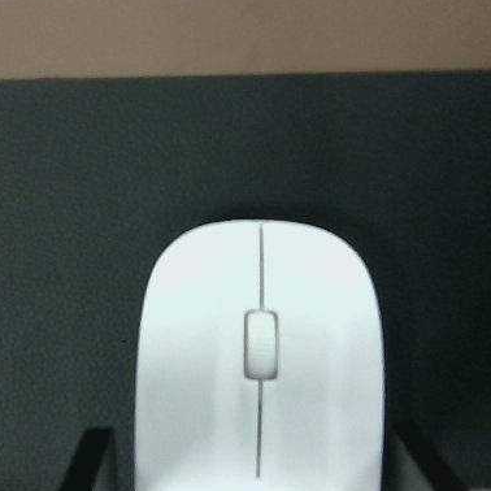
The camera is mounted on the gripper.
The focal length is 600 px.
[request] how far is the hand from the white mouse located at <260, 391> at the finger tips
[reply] About 2.8 cm
